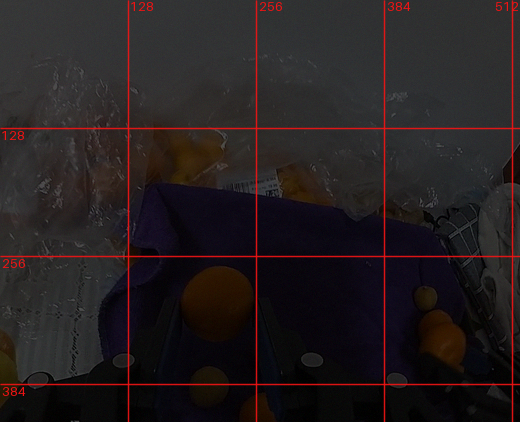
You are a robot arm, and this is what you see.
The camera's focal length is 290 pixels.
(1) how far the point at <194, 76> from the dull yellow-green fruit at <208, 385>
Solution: My estimate is 25.7 cm.
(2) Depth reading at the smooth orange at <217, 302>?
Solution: The depth is 10.6 cm.
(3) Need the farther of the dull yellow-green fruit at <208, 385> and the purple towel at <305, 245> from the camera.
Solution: The purple towel lies farther out.
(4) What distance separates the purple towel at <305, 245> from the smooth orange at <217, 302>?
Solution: 16.5 cm
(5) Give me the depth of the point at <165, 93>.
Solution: 24.9 cm or so.
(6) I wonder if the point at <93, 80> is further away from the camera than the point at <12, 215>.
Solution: yep
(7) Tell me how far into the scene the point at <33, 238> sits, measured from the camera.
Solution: Looks like 17.2 cm.
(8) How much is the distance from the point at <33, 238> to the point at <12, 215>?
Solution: Somewhere around 2.7 cm.
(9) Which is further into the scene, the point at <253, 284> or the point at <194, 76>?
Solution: My answer is the point at <194, 76>.
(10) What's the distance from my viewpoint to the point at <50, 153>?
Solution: Looks like 16.4 cm.
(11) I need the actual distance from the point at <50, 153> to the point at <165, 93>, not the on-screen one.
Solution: That's roughly 12.5 cm.
